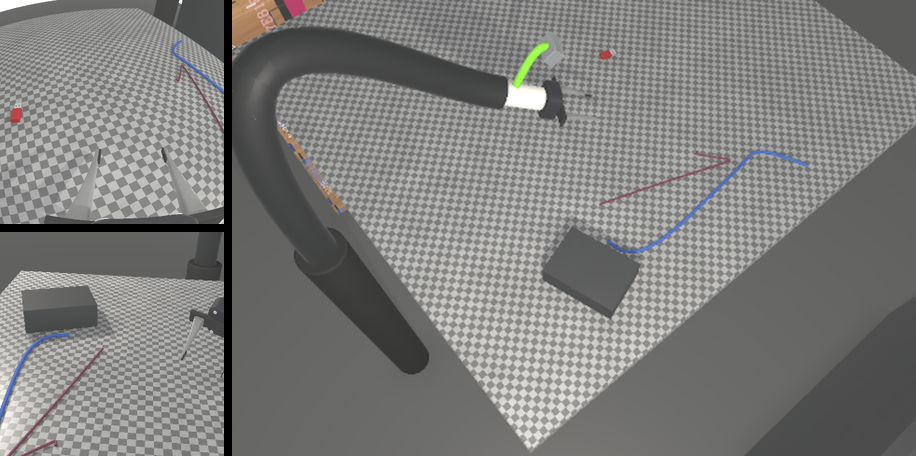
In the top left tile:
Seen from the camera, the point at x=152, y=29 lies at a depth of 47.2 cm.
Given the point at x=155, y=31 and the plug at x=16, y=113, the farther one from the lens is the point at x=155, y=31.
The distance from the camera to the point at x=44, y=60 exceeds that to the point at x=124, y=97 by 5.3 cm.
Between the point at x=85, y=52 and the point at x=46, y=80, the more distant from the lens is the point at x=85, y=52.
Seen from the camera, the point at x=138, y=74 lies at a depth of 30.4 cm.
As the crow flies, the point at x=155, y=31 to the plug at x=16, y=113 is 45.2 cm.
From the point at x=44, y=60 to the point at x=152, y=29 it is 35.1 cm.
